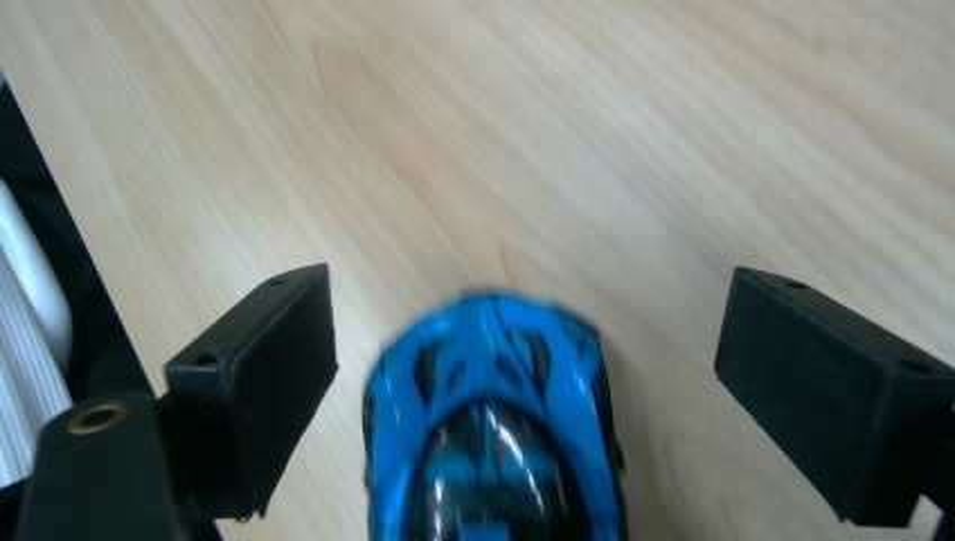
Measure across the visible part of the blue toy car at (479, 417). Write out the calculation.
Real size ≈ 6.4 cm
Edges: (363, 417), (611, 417)
Size in the image = 611 - 363 = 248 px
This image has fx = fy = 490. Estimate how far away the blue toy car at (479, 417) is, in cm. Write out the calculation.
Depth = focal length * real size / size in the image = 490 * 6.4 / 248 = 12.6 cm
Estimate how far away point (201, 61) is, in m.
0.217
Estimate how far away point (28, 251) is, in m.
0.224
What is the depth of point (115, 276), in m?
0.189
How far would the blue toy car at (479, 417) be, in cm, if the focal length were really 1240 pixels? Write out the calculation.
Depth = focal length * real size / size in the image = 1240 * 6.4 / 248 = 32.0 cm
